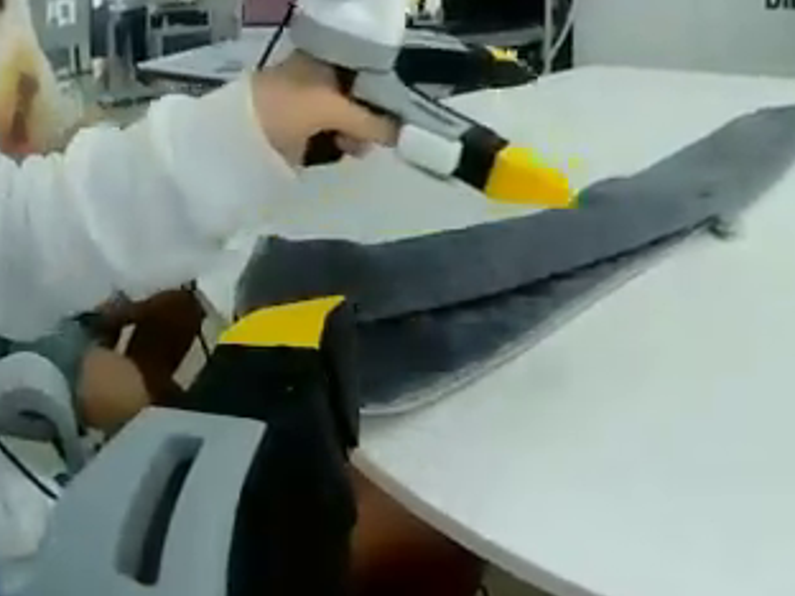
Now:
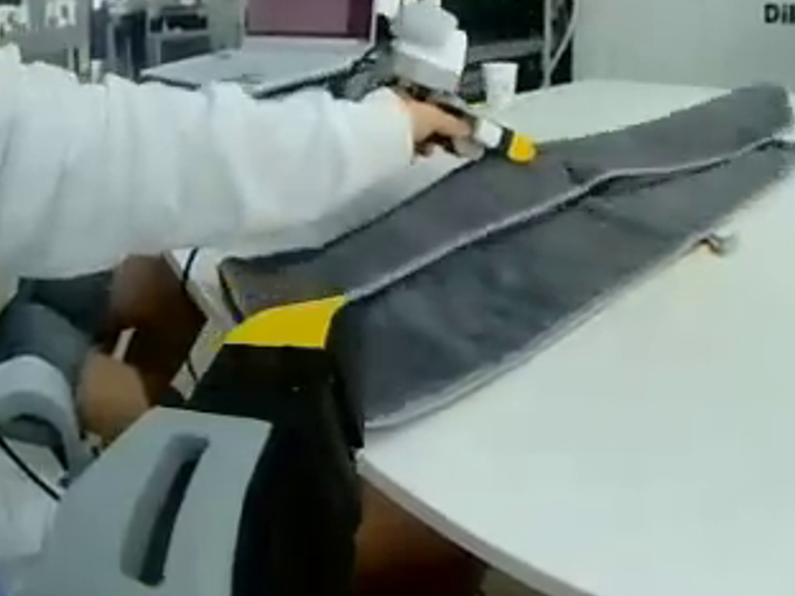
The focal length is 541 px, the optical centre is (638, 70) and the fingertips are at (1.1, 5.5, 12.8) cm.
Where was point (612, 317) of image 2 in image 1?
[614, 308]
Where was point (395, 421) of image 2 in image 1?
[394, 411]
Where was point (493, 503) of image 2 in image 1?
[496, 496]
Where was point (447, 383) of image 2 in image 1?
[443, 375]
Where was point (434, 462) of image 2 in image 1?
[431, 456]
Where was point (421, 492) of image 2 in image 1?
[418, 488]
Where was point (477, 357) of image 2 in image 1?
[475, 350]
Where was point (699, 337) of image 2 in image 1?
[706, 328]
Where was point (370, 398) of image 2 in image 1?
[367, 393]
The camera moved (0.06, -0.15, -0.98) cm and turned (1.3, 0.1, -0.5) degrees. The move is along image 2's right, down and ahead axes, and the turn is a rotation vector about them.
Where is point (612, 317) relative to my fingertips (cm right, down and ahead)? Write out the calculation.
Match in image 1: (614, 308)
Lens distortion: too large to triangulate
Depth: about 34.3 cm
Right of the camera: about -1.7 cm
Down from the camera: about 16.9 cm
From the fingertips = (right, down, depth) - fingertips = (-1.7, 16.9, 34.3) - (1.1, 5.5, 12.8) = (-2.8, 11.4, 21.5) cm
Would the fingertips close on that exact spot? no
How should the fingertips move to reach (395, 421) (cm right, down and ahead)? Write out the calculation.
Match in image 1: (394, 411)
Lens distortion: too large to triangulate
Depth: about 21.0 cm
Right of the camera: about -12.2 cm
Down from the camera: about 17.7 cm
From the fingertips = (right, down, depth) - fingertips = (-12.2, 17.7, 21.0) - (1.1, 5.5, 12.8) = (-13.3, 12.2, 8.2) cm
Would the fingertips close on that exact spot? no
